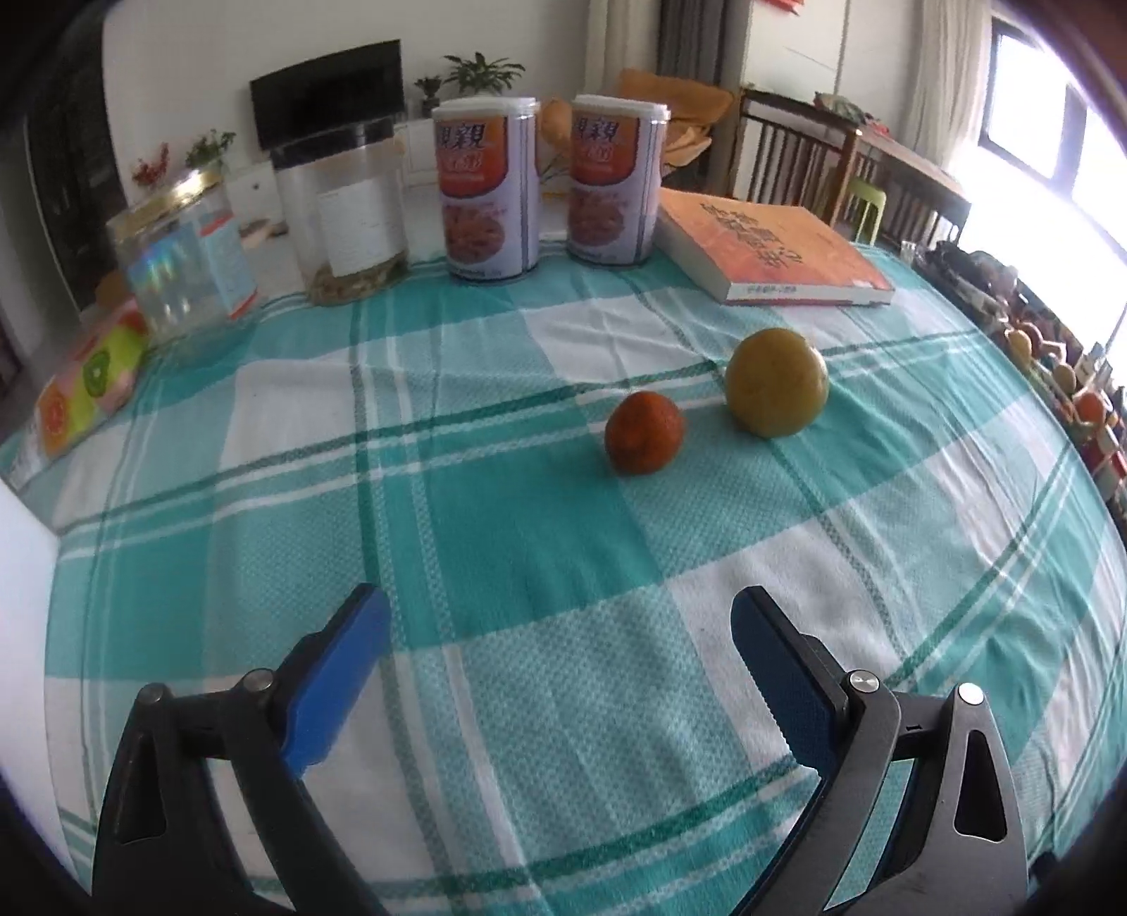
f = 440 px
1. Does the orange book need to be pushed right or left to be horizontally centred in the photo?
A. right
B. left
B
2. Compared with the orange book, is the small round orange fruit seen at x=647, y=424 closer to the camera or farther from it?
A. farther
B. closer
B
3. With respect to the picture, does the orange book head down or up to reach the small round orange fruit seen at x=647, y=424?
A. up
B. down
B
